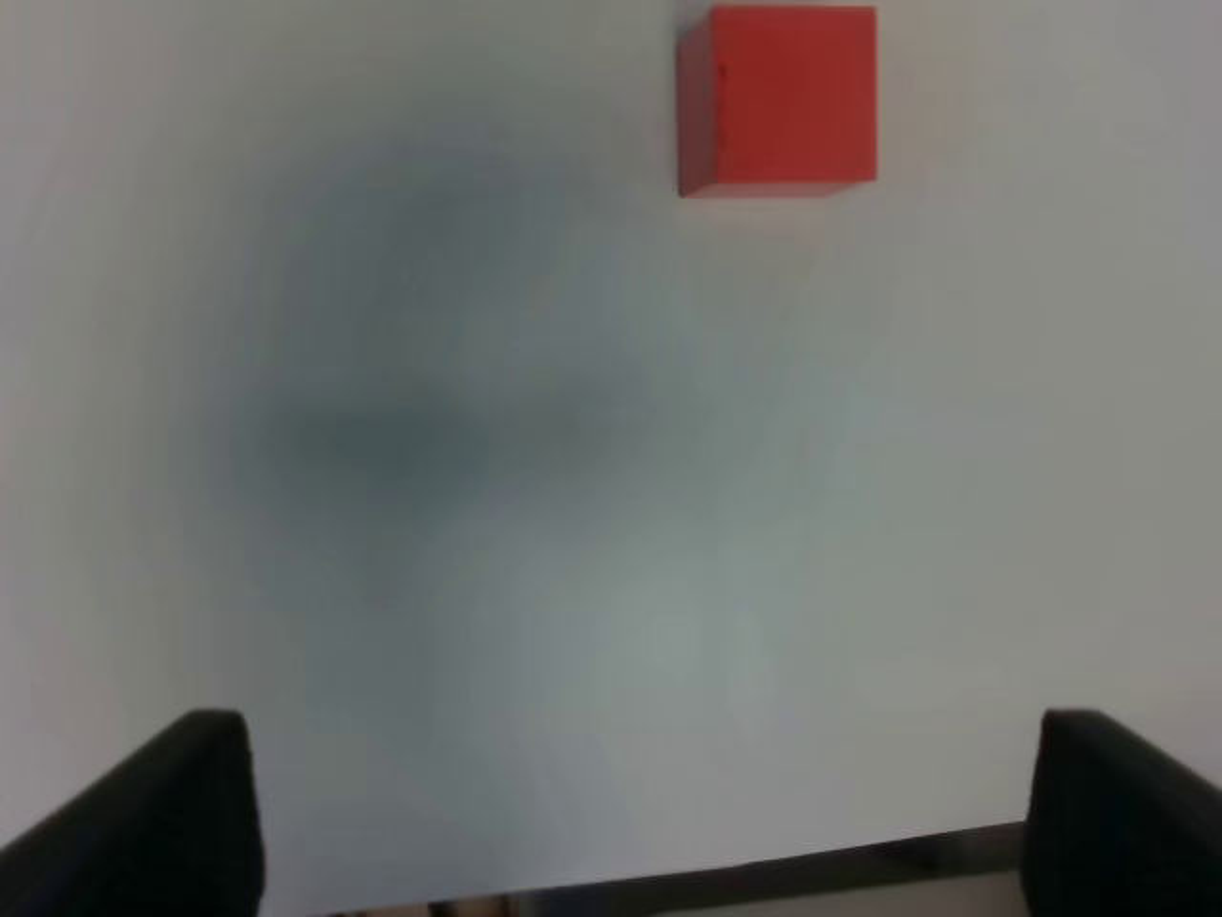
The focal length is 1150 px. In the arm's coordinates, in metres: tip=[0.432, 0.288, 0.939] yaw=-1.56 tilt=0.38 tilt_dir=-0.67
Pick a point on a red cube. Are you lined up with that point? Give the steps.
Red cube: at (778, 100)
Where the gripper would land: (454, 497)
Error right in the picture ≈ 0.077 m
Error up in the picture ≈ 0.100 m
Picture right, in the arm's axes = (cos(yaw), sin(yaw)) = (cos(-1.56), sin(-1.56)) = (0.011, -1.000)
Picture up, in the arm's axes = (-sin(yaw), cos(yaw)) = (1.000, 0.011)
Move = error right * picture right + error up * picture up = 0.077 * (0.011, -1.000) + 0.100 * (1.000, 0.011) = (0.101, -0.076) m
Goal = tip + move = (0.432, 0.288) + (0.101, -0.076) = (0.533, 0.212) m
Distance to move = sqrt(0.101^2 + (-0.076)^2) = 0.126 m
Lined up (within 0.02 m)? 0.126 >= 0.02, so no
